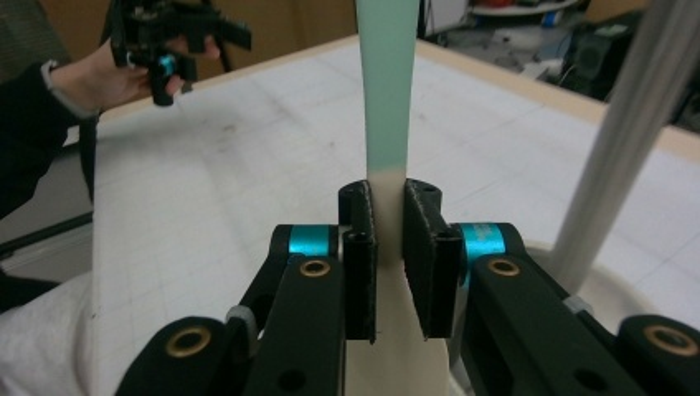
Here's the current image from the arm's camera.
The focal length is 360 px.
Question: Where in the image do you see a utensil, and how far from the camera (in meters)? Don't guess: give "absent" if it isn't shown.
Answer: (385, 99), 0.090 m

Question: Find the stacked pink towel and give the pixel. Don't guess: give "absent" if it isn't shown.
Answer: absent

